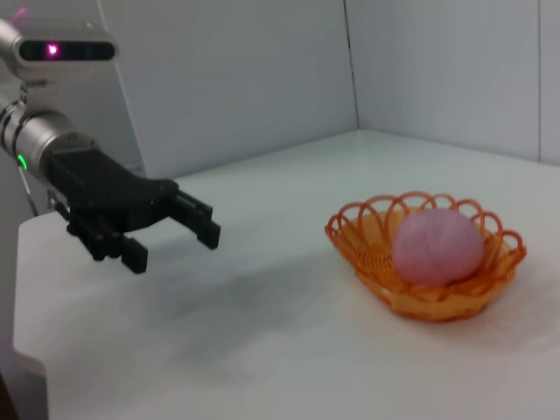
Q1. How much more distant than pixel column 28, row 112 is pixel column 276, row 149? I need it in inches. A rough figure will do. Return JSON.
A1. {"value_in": 21}

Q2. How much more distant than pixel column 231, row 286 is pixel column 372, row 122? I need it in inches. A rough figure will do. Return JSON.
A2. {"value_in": 19}

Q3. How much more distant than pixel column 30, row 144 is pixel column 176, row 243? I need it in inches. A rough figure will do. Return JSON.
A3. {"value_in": 7}

